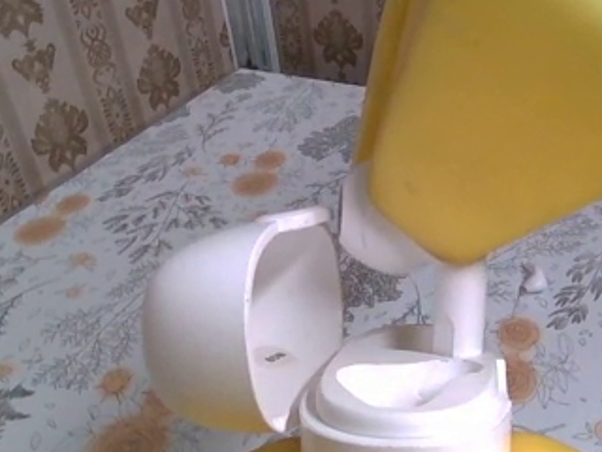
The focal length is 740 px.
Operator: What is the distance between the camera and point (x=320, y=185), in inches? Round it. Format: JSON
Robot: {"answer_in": 25}
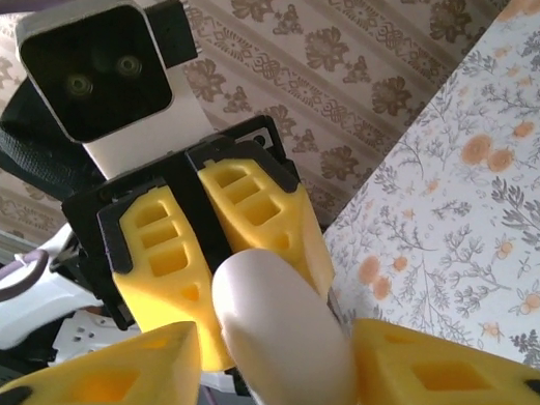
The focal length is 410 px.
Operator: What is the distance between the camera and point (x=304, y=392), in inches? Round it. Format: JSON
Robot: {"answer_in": 3}
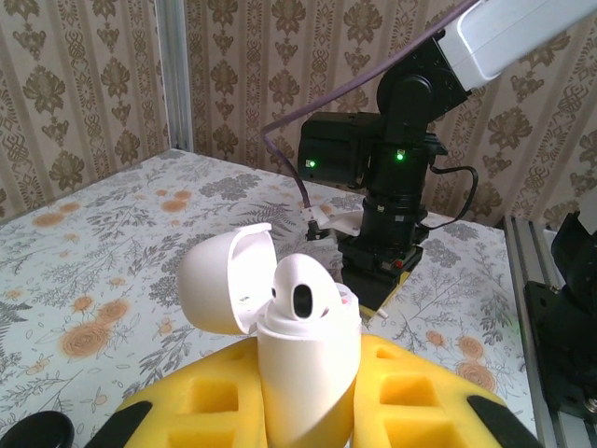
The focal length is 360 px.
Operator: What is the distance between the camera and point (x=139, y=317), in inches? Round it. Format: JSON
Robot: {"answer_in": 16}
